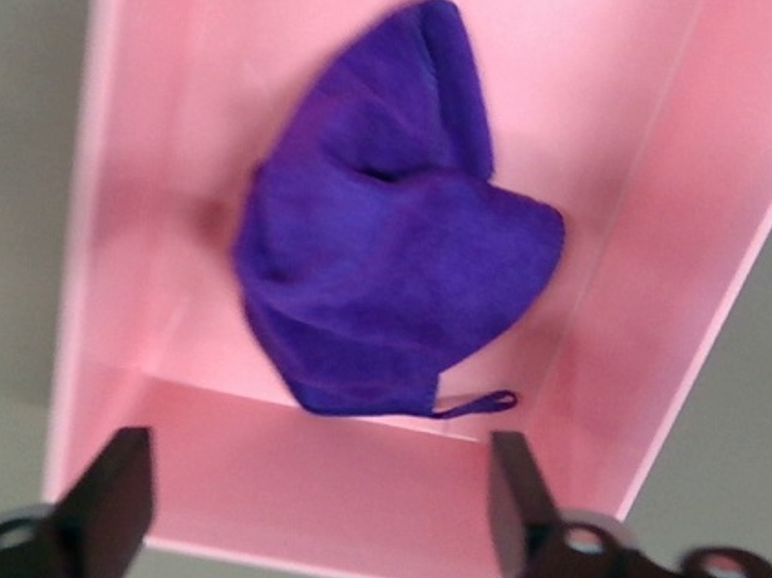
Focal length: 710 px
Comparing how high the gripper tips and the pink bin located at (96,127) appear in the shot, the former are lower.
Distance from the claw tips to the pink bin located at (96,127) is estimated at 5.5 inches.
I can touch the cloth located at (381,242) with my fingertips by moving 0.6 inches to the right, 1.0 inches up and 5.5 inches forward.
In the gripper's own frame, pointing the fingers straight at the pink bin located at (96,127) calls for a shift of 3.2 inches to the left and 3.0 inches up.
